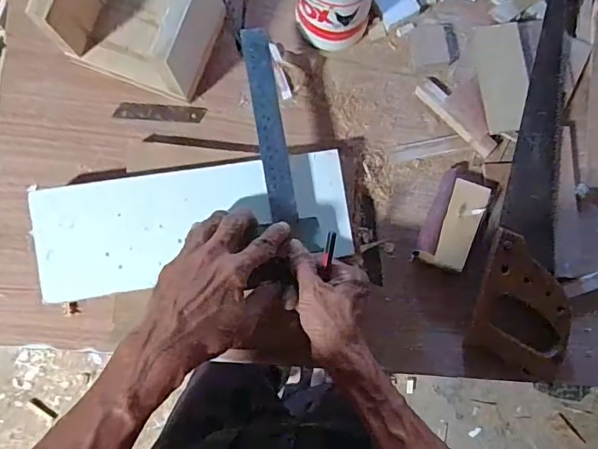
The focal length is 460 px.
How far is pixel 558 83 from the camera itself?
50.4cm

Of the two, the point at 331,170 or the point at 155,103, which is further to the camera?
the point at 155,103

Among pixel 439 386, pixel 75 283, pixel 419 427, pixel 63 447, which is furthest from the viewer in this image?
pixel 439 386

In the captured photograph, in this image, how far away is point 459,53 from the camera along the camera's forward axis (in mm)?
549

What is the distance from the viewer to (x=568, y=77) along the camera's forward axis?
1.691 ft

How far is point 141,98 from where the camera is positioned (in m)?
0.54

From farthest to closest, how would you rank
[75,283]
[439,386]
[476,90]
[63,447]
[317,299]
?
1. [439,386]
2. [476,90]
3. [75,283]
4. [317,299]
5. [63,447]

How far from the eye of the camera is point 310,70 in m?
0.54

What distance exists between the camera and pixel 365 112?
535 mm

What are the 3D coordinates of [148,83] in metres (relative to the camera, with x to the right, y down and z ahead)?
(-0.157, -0.147, 0.539)

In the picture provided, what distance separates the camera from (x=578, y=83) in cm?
54.1

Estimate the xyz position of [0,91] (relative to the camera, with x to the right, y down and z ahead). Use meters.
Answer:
(-0.306, -0.134, 0.541)

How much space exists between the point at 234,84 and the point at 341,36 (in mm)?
128

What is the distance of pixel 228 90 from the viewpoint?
0.54m

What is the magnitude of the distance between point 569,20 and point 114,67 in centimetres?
52.3

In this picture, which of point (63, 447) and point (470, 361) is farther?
point (470, 361)

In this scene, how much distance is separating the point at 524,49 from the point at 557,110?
8.0cm

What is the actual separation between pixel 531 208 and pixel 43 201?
19.54 inches

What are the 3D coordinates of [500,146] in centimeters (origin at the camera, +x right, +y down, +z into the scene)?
(23.6, -9.0, 53.0)

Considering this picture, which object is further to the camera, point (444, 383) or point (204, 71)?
point (444, 383)

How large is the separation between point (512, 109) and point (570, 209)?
5.16 inches

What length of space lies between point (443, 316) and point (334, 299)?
0.17 metres

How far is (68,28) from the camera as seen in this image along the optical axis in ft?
1.62
